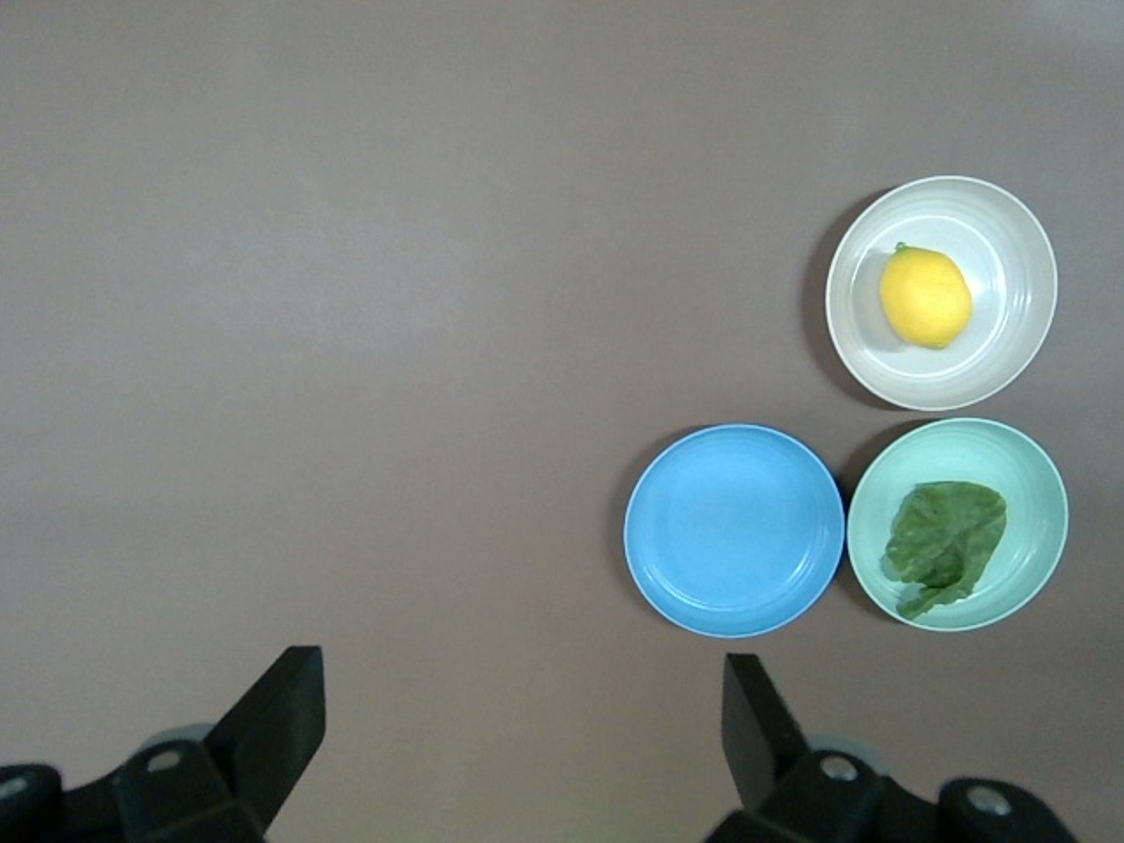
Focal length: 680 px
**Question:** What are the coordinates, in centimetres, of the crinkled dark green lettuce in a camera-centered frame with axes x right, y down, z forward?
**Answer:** (34.6, 10.5, 61.8)

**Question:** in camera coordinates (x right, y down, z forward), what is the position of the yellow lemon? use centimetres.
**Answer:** (28.7, -10.7, 54.4)

